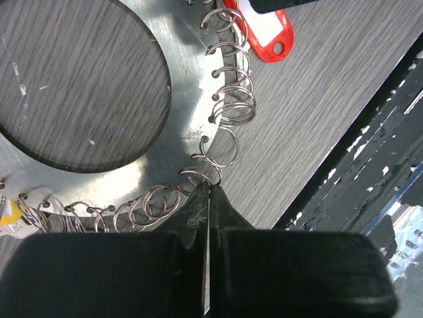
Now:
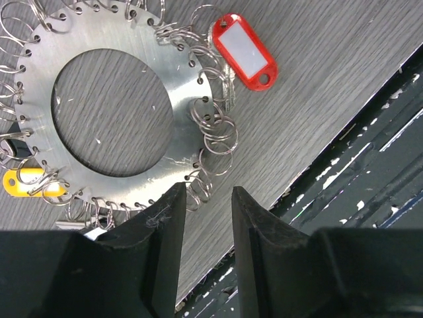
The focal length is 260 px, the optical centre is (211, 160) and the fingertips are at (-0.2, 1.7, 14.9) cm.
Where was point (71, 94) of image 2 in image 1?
[43, 79]
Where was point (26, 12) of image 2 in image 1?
out of view
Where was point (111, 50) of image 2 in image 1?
[105, 8]
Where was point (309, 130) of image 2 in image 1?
[343, 99]
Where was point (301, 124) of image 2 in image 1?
[335, 93]
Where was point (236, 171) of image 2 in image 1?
[268, 154]
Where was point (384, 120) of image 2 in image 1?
[411, 81]
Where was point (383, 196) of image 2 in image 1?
[403, 158]
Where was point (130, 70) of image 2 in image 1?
[134, 39]
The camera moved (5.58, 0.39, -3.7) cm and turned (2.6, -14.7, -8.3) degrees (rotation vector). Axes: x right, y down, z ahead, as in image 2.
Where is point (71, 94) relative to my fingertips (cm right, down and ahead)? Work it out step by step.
Same point in image 1: (43, 79)
Lens distortion: small
With the camera's turn undone = (43, 79) rotated by (-2.6, 14.7, 8.3) degrees = (137, 84)
Shift in x = 137 - 71 = 66 px
Pixels from centre = 137 - 211 = -74 px
Depth = (focal length · move right - pixels from centre · move ahead) / shift = (260 · 5.58 - (-74) · (-3.7)) / 66 = (1450.8 - 273.8) / 66 = 1177 / 66 = 17.8 cm
Right of the camera ≈ -9.7 cm
Down from the camera ≈ -4.6 cm
Offset = (right, down, depth) - fingertips = (-9.7, -4.6, 17.8) - (-0.2, 1.7, 14.9) = (-9.5, -6.3, 2.9) cm
Between the fingers? no
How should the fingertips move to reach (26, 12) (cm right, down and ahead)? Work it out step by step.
Same point in image 1: out of view, so can't triangulate
Estimated depth ≈ 16.1 cm
Right of the camera ≈ -11.6 cm
Down from the camera ≈ -9.3 cm
Offset = (right, down, depth) - fingertips = (-11.6, -9.3, 16.1) - (-0.2, 1.7, 14.9) = (-11.4, -11.0, 1.2) cm
Between the fingers? no
